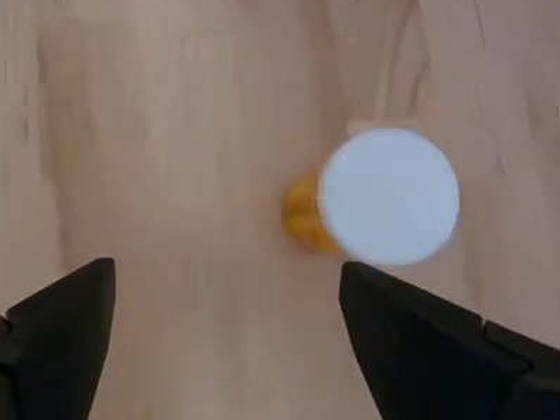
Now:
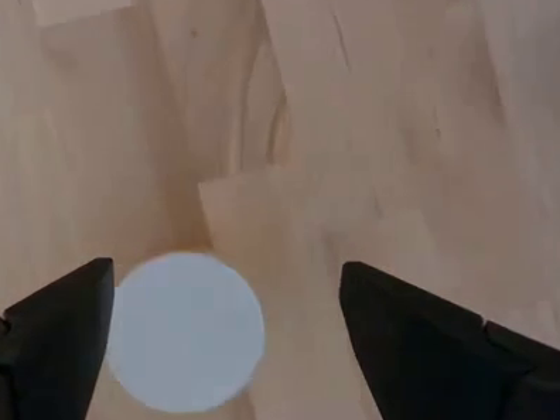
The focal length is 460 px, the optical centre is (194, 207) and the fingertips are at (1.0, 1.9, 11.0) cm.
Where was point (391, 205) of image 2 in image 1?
[511, 166]
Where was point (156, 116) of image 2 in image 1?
[318, 59]
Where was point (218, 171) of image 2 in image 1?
[366, 114]
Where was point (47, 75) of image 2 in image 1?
[230, 12]
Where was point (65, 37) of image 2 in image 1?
out of view
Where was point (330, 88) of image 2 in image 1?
[467, 59]
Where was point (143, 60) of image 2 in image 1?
[312, 12]
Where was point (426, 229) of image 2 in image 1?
[542, 192]
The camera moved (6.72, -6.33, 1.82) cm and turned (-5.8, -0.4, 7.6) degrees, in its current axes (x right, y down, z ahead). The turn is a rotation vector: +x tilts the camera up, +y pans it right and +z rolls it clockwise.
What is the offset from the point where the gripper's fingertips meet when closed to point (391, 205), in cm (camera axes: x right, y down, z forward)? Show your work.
Match in image 1: (511, 166)
Lens distortion: small
With the camera's turn undone = (511, 166) rotated by (5.8, 0.4, -7.6) degrees = (510, 75)
Disparity in y = 75 - 205 = -130 px
Pixels from centre = 75 - 207 = -132 px
Depth = (focal length · move down - pixels from centre · move ahead) / disparity = (460 · (-6.33) - (-132) · 1.82) / (-130) = (-2911.8 - (-240.24)) / (-130) = -2671.56 / (-130) = 20.6 cm
Right of the camera = (x - centre x) · depth / focal length = (391 - 194) · 20.6 / 460 = 8.8 cm
Down from the camera = (y - centre y) · depth / focal length = (205 - 207) · 20.6 / 460 = -0.1 cm
Offset = (right, down, depth) - fingertips = (8.8, -0.1, 20.6) - (1.0, 1.9, 11.0) = (7.8, -2.0, 9.6) cm
Between the fingers? no
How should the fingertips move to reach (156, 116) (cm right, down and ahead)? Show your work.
Match in image 1: (318, 59)
Lens distortion: small
With the camera's turn undone = (318, 59) rotated by (5.8, 0.4, -7.6) degrees = (302, -11)
Disparity in x = 302 - 156 = 146 px
Pixels from centre = 302 - 194 = 108 px
Depth = (focal length · move right - pixels from centre · move ahead) / disparity = (460 · 6.72 - 108 · 1.82) / 146 = (3091.2 - 196.56) / 146 = 2894.64 / 146 = 19.8 cm
Right of the camera = (x - centre x) · depth / focal length = (156 - 194) · 19.8 / 460 = -1.6 cm
Down from the camera = (y - centre y) · depth / focal length = (116 - 207) · 19.8 / 460 = -3.9 cm
Offset = (right, down, depth) - fingertips = (-1.6, -3.9, 19.8) - (1.0, 1.9, 11.0) = (-2.6, -5.8, 8.8) cm
Between the fingers? no
